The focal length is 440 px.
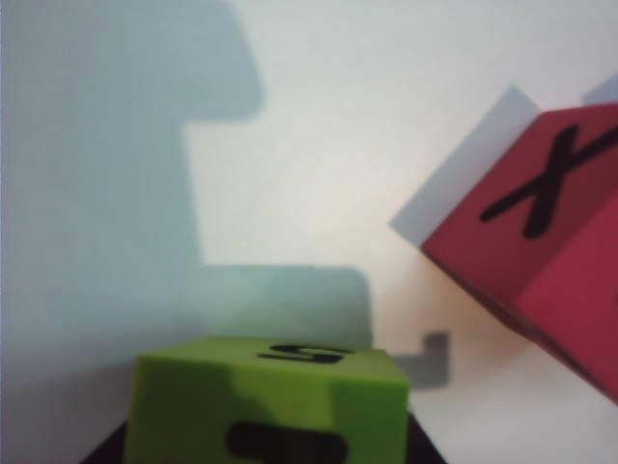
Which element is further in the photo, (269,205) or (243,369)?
(269,205)

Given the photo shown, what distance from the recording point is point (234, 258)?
12.3cm

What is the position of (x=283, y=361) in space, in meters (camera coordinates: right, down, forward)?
(-0.007, 0.025, 0.084)

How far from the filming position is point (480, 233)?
0.11m

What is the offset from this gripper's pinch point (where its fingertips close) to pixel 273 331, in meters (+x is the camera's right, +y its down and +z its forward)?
(-0.004, -0.009, 0.034)

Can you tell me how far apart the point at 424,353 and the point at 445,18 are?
9.6cm

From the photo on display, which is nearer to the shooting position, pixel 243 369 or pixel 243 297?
pixel 243 369

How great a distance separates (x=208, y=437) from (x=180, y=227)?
0.200 feet

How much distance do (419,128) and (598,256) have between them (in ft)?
0.19

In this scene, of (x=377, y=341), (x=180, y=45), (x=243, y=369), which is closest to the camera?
(x=243, y=369)

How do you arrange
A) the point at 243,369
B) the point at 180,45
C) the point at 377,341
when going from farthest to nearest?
the point at 377,341, the point at 180,45, the point at 243,369

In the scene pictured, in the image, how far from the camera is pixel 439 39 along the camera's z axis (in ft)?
0.39

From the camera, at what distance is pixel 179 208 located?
11.9cm

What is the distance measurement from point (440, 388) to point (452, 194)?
0.06 meters

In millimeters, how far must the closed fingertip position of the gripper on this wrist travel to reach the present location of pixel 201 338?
31

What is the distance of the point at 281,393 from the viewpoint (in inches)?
2.94

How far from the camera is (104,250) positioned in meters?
0.12

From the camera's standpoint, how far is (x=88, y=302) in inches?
4.77

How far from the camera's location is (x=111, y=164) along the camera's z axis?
115mm

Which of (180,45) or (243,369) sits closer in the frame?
(243,369)

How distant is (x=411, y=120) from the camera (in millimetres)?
121

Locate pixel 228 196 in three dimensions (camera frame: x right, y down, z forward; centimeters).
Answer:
(-2.4, -1.0, 12.0)

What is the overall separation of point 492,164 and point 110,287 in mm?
113

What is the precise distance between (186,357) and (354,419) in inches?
1.22

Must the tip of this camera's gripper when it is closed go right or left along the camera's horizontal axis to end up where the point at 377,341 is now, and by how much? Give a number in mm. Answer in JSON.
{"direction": "right", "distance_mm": 27}

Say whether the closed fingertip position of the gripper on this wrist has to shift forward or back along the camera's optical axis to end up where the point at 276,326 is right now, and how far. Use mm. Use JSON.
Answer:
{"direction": "forward", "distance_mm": 34}

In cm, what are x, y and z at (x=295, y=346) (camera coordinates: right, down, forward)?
(-0.6, 3.1, 11.8)
